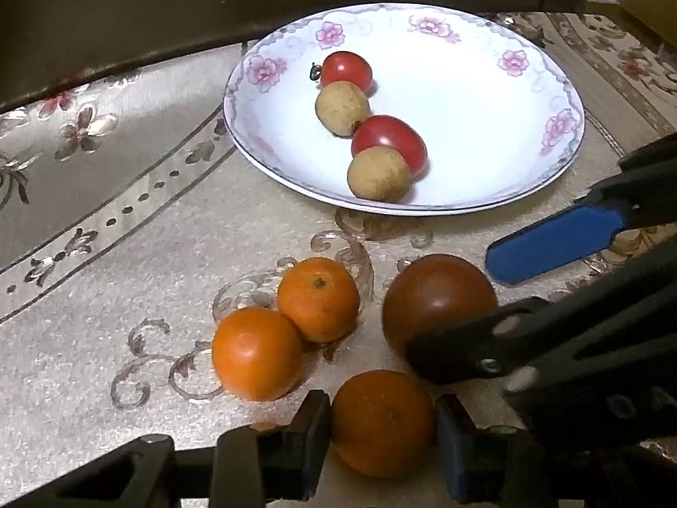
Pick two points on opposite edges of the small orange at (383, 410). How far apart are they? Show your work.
Real size: about 3.4 cm
Opposite edges: (383, 370), (383, 480)
Size in pixels = 480 - 370 = 110 px
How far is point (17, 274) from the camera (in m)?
0.20
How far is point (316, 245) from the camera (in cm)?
21.4
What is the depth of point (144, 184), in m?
0.23
